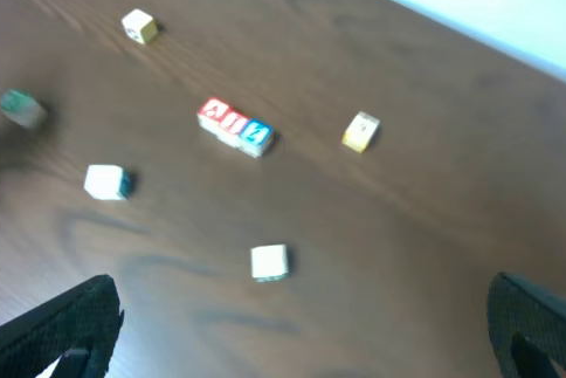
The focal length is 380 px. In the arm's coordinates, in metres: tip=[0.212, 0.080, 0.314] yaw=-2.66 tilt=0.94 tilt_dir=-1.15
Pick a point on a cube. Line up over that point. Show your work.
Cube: pixel (107, 179)
Spot straight below the gripper: (272, 360)
Error right in the image: about -0.191 m
Error up in the image: about 0.177 m
Image right, in the arm's axes = (cos(yaw), sin(yaw)) = (cos(-2.66), sin(-2.66)) = (-0.886, -0.463)
Image up, in the arm's axes = (-sin(yaw), cos(yaw)) = (0.463, -0.886)
Move = error right * image right + error up * image up = -0.191 * (-0.886, -0.463) + 0.177 * (0.463, -0.886) = (0.251, -0.068) m
Target = tip + move = (0.212, 0.080) + (0.251, -0.068) = (0.463, 0.012) m
Distance to move = sqrt(0.251^2 + (-0.068)^2) = 0.260 m
Lined up before moving (within 0.02 m)? 0.260 >= 0.02, so no
